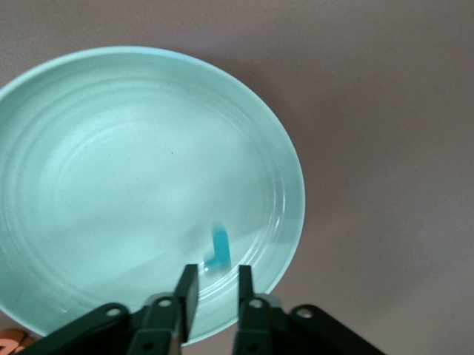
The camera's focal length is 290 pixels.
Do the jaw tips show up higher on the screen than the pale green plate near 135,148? No.
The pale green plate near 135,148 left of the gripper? Yes.
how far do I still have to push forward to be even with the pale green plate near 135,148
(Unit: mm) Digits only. 21
